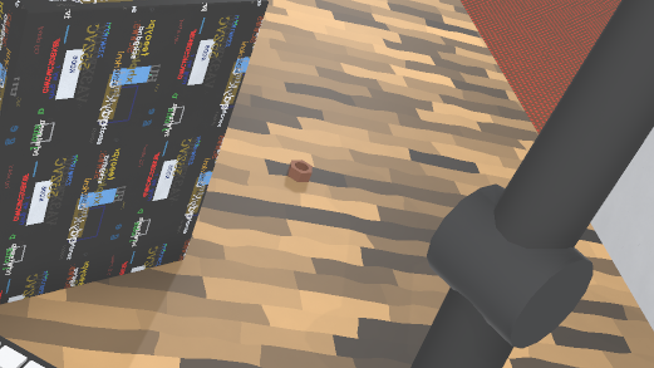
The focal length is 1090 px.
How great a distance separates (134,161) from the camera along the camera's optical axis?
2.337 feet

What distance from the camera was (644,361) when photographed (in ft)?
2.96

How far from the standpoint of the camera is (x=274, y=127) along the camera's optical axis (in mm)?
1016

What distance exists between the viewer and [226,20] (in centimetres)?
68.5

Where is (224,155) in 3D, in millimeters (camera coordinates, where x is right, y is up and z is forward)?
(-90, 25, 949)

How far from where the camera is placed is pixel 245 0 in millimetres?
687

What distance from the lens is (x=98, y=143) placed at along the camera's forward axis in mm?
681

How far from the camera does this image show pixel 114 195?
72.0cm

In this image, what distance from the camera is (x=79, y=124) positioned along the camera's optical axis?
2.168 feet

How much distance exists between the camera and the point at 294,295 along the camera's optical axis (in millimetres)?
822
